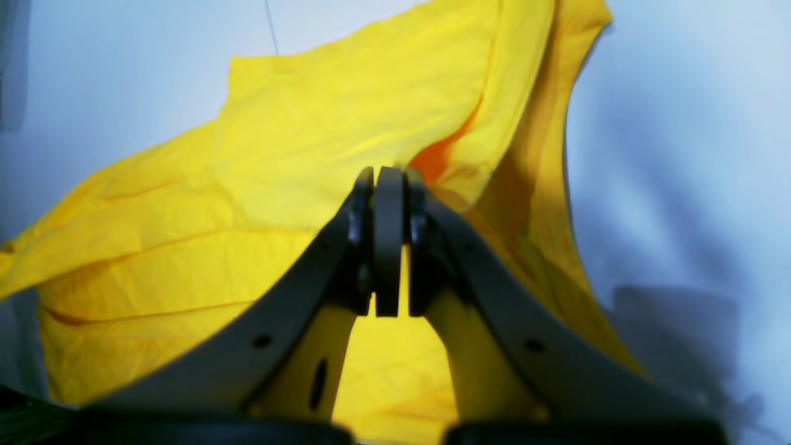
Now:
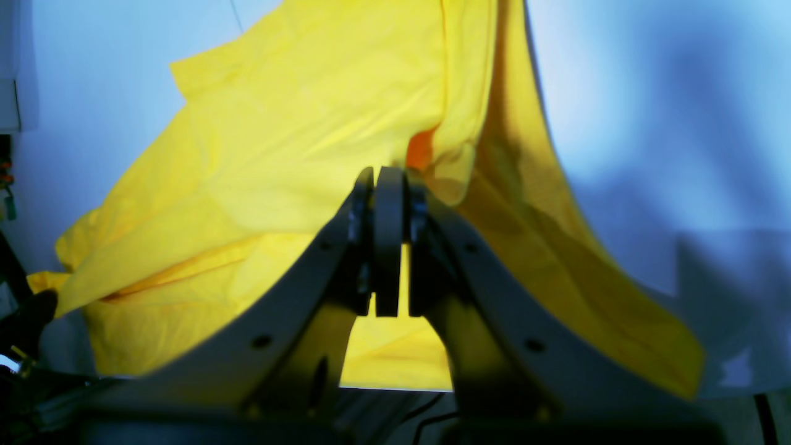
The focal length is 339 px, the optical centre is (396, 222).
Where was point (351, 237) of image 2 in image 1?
on the gripper
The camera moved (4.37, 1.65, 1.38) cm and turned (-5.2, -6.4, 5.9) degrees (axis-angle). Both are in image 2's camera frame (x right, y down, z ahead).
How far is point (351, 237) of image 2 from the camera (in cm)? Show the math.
In image 1: it moves with the camera, so can't triangulate
Estimated depth ≈ 8.7 cm
